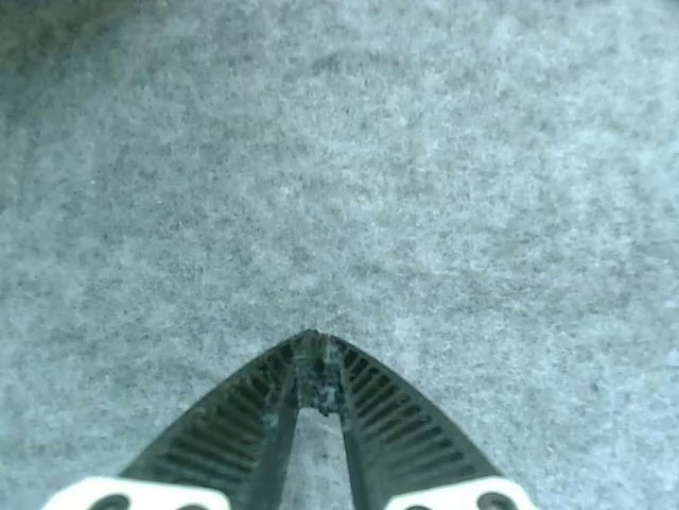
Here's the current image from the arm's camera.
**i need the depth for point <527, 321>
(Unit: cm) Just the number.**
13.6

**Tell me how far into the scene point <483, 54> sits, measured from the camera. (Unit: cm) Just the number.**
14.9

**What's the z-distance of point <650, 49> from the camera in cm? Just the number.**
14.6

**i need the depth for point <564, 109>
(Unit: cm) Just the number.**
14.5

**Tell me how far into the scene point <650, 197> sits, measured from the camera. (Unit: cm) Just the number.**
13.9

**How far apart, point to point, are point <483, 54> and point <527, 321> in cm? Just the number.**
8.3

